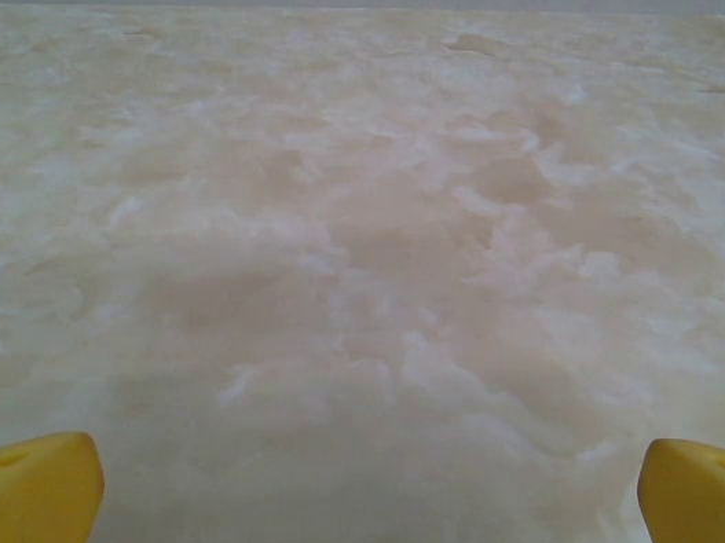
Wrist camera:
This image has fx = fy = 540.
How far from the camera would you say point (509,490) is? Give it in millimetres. Roughly 162 mm from the viewpoint.
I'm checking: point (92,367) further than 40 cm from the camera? No
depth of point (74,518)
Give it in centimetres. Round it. Around 9 cm.
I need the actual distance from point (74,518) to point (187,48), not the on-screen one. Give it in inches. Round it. The distance is about 12 in.
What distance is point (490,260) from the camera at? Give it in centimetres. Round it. Its depth is about 23 cm.
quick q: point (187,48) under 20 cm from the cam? No
